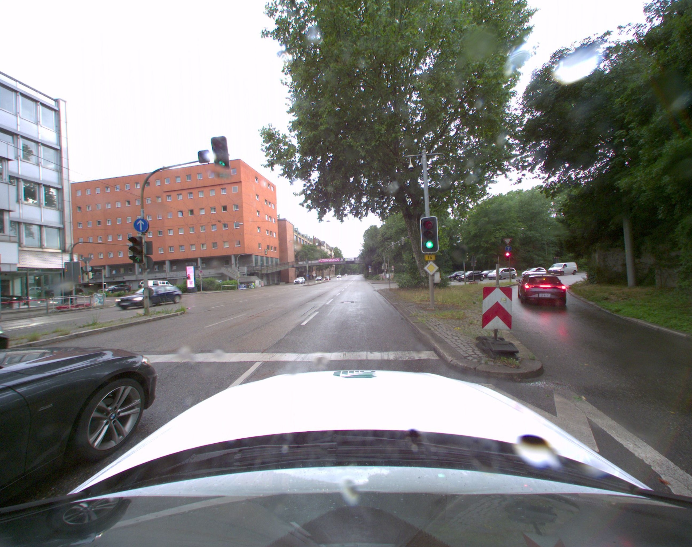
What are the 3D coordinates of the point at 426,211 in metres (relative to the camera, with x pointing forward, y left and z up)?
(10.21, -2.97, 2.37)

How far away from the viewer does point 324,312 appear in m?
10.7

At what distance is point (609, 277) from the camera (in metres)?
18.1

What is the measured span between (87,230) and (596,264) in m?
93.9

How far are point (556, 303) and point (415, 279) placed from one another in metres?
11.1

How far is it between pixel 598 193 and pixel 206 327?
2104 cm

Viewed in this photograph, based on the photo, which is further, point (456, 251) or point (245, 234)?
point (456, 251)

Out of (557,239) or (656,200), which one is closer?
(656,200)

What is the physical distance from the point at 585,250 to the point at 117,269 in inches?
3523

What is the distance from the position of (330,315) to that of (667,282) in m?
18.0

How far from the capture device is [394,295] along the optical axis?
15.7 metres

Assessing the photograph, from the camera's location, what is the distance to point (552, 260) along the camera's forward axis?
57.4m

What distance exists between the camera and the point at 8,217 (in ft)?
57.8

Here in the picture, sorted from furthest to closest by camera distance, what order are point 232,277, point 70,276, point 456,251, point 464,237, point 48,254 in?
point 456,251, point 464,237, point 232,277, point 48,254, point 70,276

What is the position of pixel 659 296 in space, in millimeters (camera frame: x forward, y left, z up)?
(11008, -13124, -1042)

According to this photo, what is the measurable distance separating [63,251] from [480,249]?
64295 millimetres

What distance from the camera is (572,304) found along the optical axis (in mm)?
11854

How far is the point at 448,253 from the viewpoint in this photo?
58.2 meters

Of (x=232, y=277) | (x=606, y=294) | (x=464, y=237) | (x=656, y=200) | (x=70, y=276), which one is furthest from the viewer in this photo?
(x=464, y=237)

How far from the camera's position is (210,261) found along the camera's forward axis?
200ft

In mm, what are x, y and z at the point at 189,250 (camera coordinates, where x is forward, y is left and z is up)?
(58474, 36526, 4739)

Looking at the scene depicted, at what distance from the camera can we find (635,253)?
1525 cm

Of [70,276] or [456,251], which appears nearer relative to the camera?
[70,276]
